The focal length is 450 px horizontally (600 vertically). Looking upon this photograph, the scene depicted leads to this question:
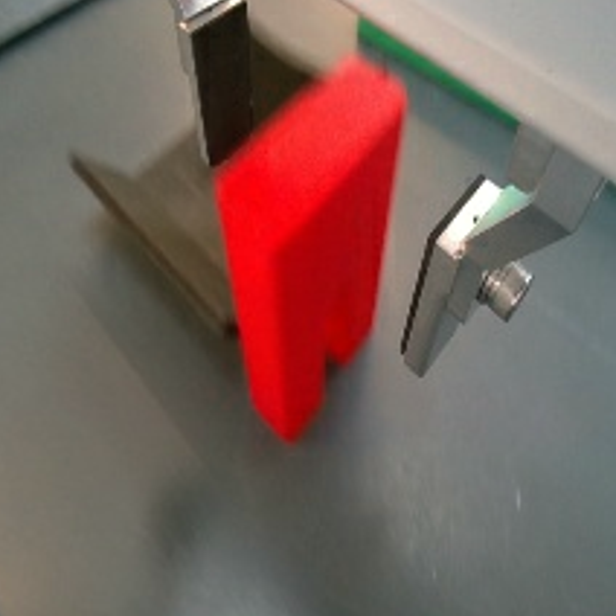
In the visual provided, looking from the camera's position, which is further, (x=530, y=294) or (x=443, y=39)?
(x=530, y=294)

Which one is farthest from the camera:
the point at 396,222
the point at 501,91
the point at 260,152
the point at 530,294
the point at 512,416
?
the point at 396,222

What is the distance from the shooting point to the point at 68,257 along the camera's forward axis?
250 mm

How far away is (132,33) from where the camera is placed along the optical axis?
0.348m

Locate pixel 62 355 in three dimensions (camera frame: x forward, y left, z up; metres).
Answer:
(0.222, 0.123, -0.018)

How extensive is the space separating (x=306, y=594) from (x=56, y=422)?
12.8cm

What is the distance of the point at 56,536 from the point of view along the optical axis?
0.184 meters

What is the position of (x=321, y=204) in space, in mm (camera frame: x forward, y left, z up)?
(129, -4, 22)

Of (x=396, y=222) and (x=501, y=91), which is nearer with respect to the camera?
(x=501, y=91)

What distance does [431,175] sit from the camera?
27.4 cm

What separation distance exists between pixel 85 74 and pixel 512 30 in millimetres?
336

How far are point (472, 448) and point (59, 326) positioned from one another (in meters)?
0.206

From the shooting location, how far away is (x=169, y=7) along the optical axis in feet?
1.193

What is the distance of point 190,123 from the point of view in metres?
0.299

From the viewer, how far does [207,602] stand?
173 millimetres

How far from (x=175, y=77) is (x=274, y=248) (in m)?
0.245

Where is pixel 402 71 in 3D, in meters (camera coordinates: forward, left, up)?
(0.320, -0.066, 0.125)

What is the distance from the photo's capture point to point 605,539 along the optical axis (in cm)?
18.2

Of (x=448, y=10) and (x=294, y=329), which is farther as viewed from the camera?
(x=294, y=329)

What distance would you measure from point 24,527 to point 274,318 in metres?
0.136

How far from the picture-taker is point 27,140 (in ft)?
0.965

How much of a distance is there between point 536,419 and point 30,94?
1.164 feet

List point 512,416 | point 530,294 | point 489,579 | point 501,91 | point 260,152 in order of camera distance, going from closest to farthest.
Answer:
point 501,91 < point 260,152 < point 489,579 < point 512,416 < point 530,294
